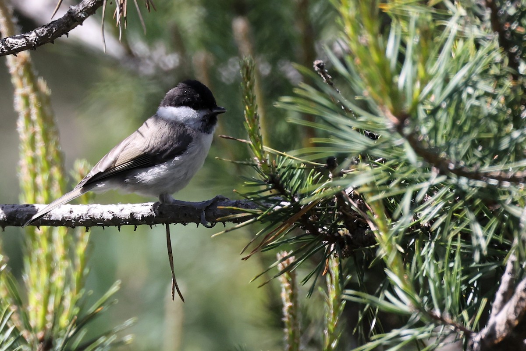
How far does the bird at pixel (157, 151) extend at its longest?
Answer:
11.5 centimeters
